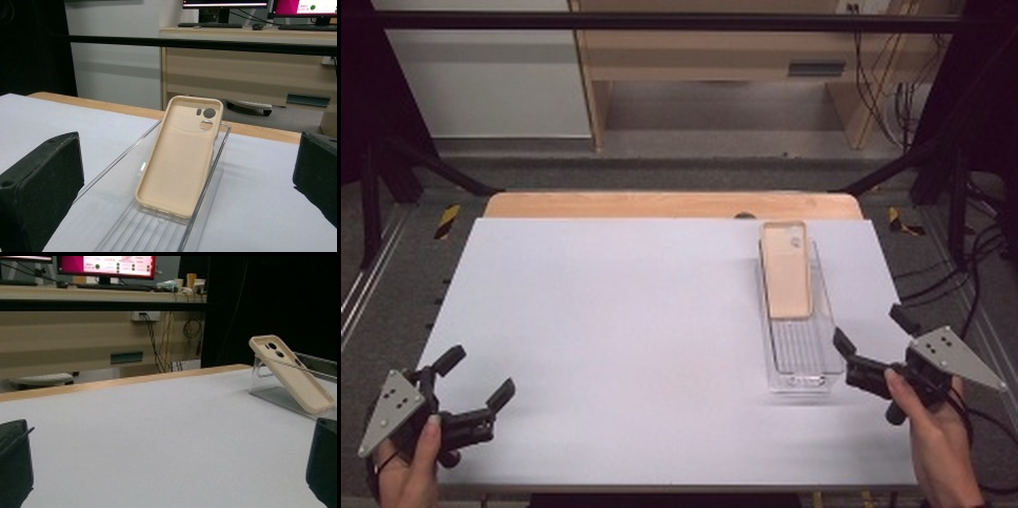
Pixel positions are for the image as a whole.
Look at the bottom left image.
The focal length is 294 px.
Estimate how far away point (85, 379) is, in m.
2.285
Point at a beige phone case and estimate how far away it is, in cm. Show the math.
Position in the image: (291, 373)
Endpoints: (255, 336), (326, 410)
Apparent size = √((326 − 255)² + (410 − 336)²) = 103 px
Physical size ≈ 17.3 cm
Depth = focal length × physical size / apparent size = 294 × 17.3 / 103 = 49.4 cm
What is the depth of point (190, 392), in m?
0.529
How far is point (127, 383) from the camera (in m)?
0.622
